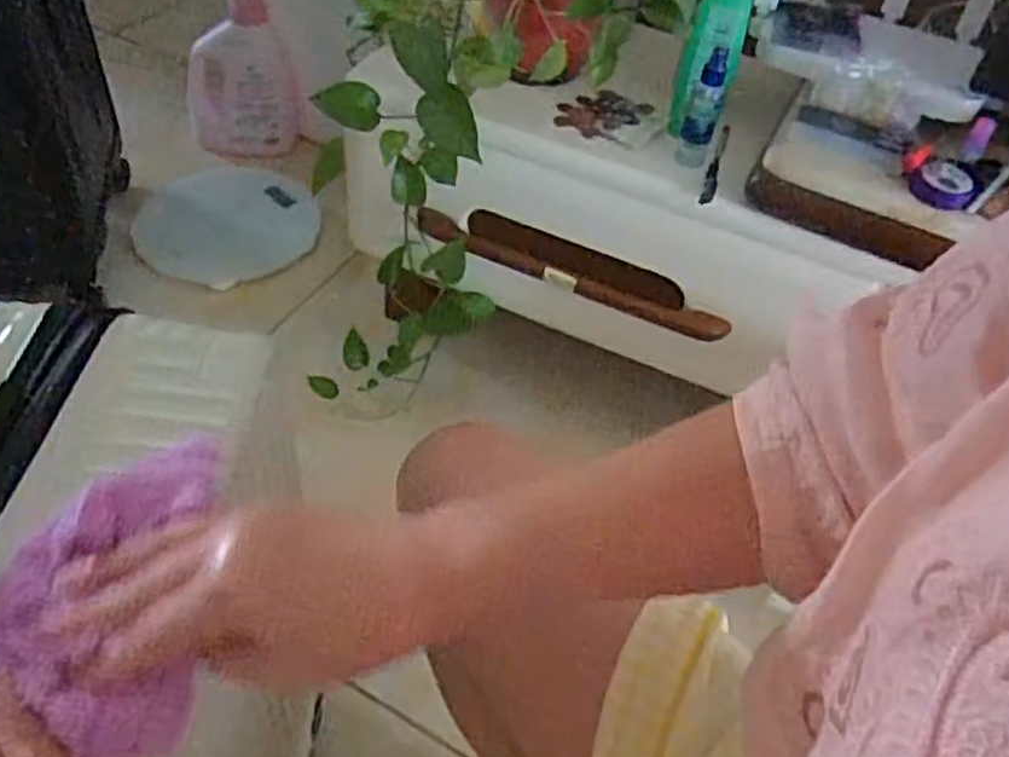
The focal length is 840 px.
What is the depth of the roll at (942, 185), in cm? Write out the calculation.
Endpoints: (907, 185), (975, 185)
Physical size ≈ 5.8 cm
Apparent size = 975 - 907 = 68 px
Distance = focal length · physical size / apparent size = 840 · 5.8 / 68 = 71.6 cm
